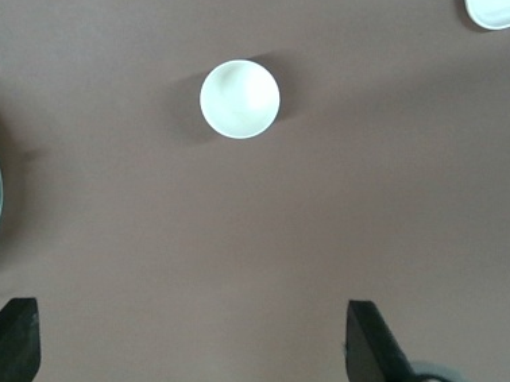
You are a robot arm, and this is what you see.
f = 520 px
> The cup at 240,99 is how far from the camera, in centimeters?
It's roughly 58.8 cm from the lens.
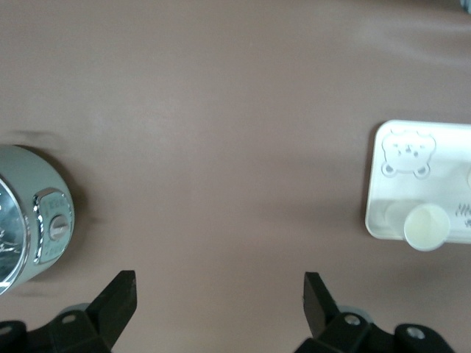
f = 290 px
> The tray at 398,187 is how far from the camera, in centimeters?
It's roughly 53.9 cm from the lens.
